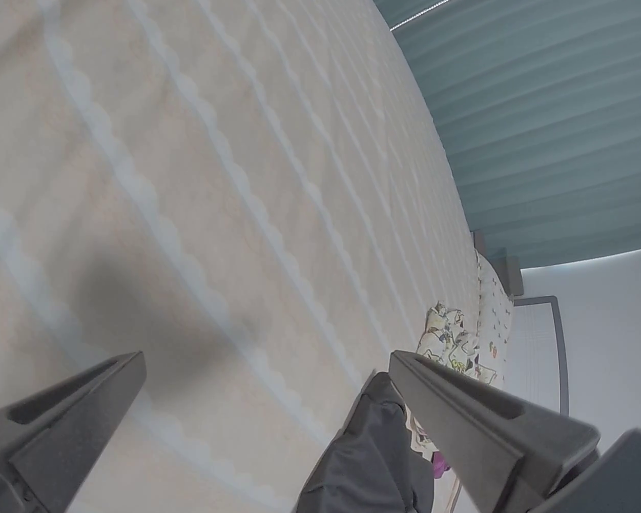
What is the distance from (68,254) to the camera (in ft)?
0.307

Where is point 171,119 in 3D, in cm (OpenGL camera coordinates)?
(-9.6, 9.1, -14.4)

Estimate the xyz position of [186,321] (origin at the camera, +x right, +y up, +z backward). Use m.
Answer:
(-0.078, -0.041, -0.145)

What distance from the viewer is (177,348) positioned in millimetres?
138

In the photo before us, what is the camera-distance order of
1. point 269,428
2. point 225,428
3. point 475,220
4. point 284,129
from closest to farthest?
1. point 225,428
2. point 269,428
3. point 284,129
4. point 475,220

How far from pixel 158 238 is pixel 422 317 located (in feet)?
1.611

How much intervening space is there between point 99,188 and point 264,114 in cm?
16.1

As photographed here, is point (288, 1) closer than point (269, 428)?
No

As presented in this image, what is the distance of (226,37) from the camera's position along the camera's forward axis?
0.186 meters

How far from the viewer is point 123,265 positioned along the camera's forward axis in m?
0.117

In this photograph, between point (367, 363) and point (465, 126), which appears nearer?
point (367, 363)

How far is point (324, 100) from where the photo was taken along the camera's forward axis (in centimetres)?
30.7

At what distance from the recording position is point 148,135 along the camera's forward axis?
131 mm

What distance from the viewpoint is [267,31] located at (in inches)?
9.27

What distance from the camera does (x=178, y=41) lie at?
147mm

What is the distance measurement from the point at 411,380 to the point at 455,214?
1086 millimetres

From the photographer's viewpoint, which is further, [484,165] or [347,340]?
[484,165]

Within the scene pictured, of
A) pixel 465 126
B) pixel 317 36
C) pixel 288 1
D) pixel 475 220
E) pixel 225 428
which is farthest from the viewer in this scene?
pixel 475 220

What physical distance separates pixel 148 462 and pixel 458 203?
1.322m

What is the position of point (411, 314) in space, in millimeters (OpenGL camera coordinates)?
(157, -100, -457)

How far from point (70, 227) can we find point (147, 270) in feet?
0.158

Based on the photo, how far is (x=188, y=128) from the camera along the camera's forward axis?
154 mm

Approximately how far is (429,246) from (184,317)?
55.9cm
